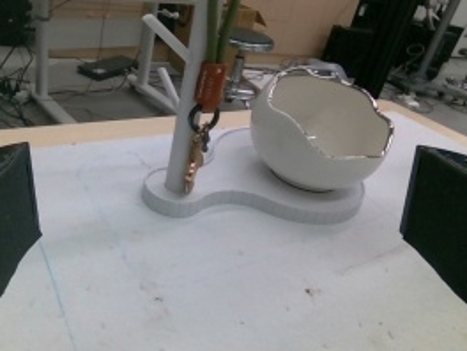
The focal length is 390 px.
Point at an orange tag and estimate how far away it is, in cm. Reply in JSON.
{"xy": [213, 77], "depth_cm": 28.5}
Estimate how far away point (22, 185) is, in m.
0.084
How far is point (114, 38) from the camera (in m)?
2.015
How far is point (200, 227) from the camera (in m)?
0.329
